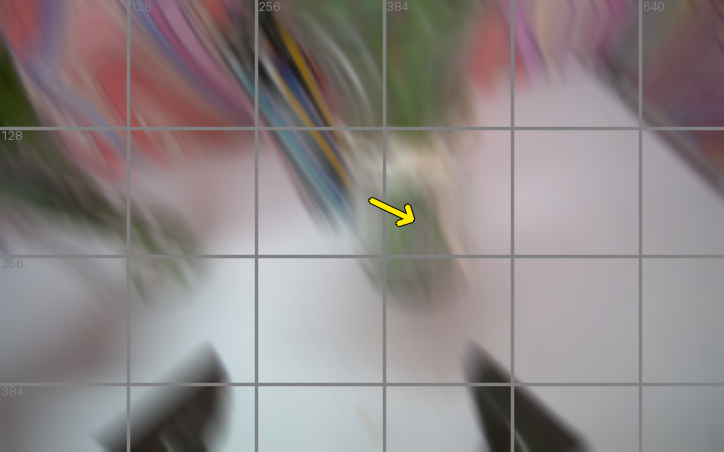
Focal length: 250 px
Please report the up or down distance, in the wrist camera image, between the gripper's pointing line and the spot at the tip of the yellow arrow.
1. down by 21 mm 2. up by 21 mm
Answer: 2.
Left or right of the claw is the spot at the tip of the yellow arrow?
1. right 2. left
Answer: 1.
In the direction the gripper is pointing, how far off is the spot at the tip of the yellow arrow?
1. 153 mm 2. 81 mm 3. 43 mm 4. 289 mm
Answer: 2.
